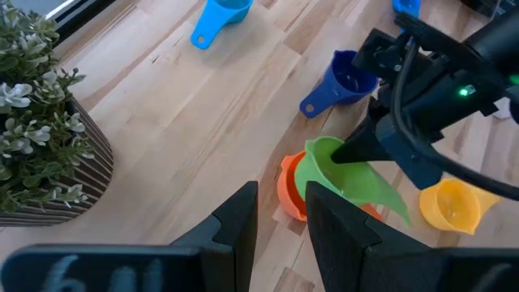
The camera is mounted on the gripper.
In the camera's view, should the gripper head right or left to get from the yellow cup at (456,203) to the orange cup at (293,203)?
left

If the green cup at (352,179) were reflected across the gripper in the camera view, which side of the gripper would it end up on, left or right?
left

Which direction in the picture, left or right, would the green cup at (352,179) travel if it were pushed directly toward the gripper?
left

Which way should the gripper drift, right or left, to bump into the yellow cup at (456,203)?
right

